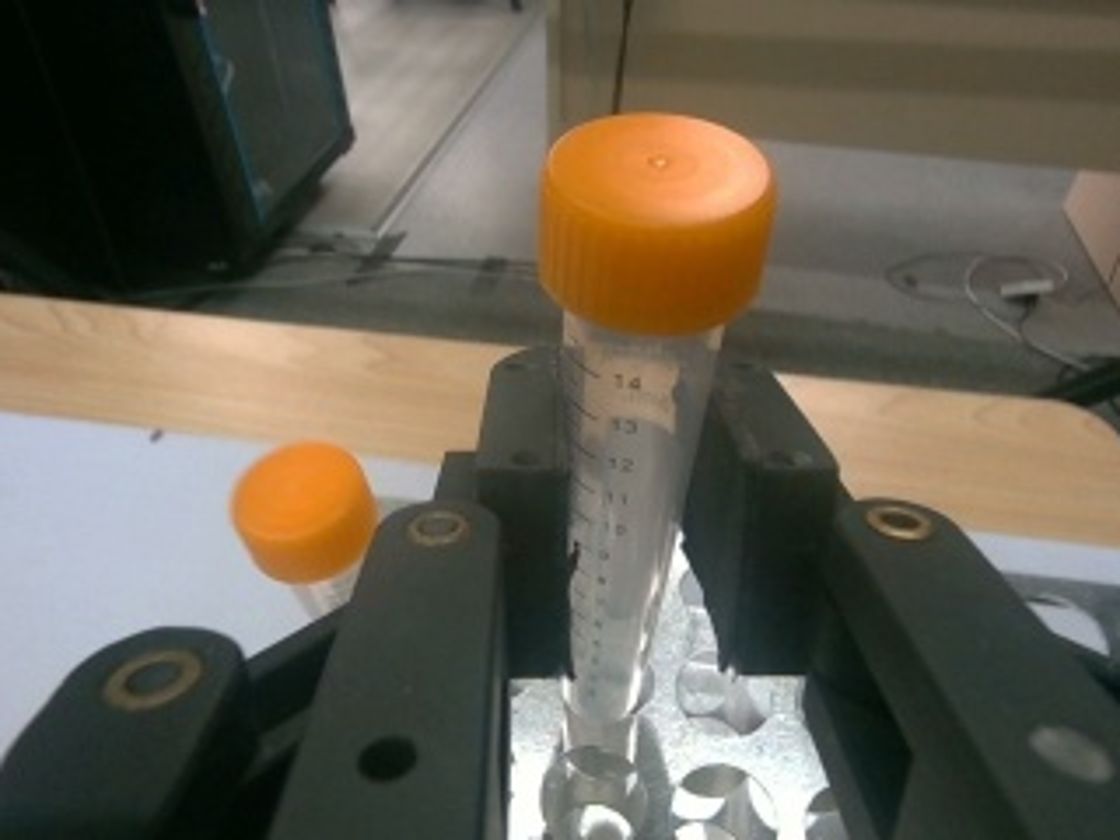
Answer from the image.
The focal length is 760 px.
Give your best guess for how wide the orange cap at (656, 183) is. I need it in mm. 18 mm
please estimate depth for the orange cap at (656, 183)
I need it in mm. 59 mm
